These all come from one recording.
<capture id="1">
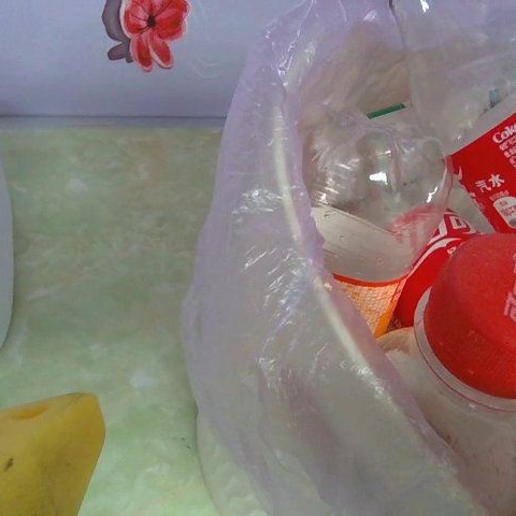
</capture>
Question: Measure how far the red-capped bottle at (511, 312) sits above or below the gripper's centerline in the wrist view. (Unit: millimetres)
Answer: 28 up

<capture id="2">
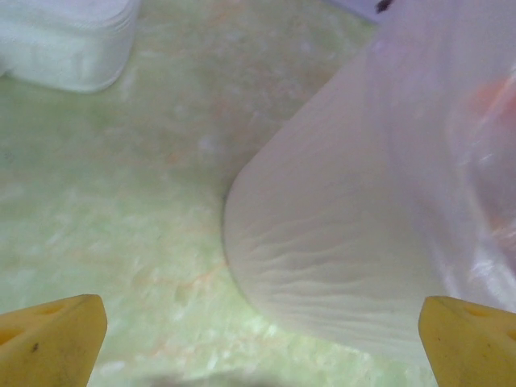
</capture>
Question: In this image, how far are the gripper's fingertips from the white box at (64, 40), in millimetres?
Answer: 242

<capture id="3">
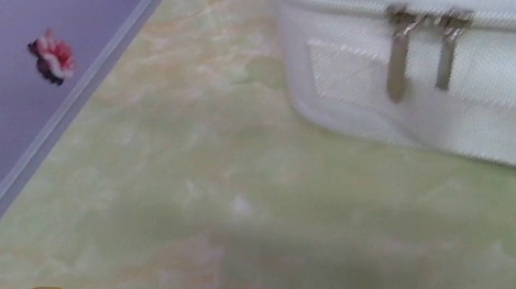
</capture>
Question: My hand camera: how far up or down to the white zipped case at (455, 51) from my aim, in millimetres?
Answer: 28 up

